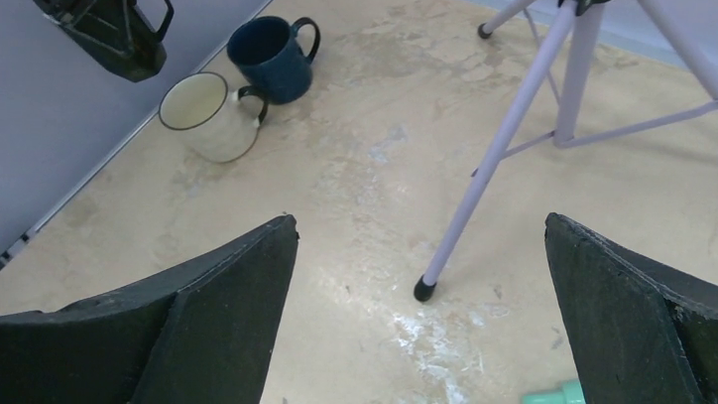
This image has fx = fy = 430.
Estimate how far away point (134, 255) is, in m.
0.530
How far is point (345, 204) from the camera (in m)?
0.514
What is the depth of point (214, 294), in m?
0.091
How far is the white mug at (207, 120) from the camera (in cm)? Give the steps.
True span: about 9.5 cm
Edges: (195, 150), (225, 80)
Span in the image = sqrt((225 - 195)^2 + (150 - 80)^2) = 76 px
Depth = focal length * true span / span in the image = 430 * 9.5 / 76 = 53.8 cm
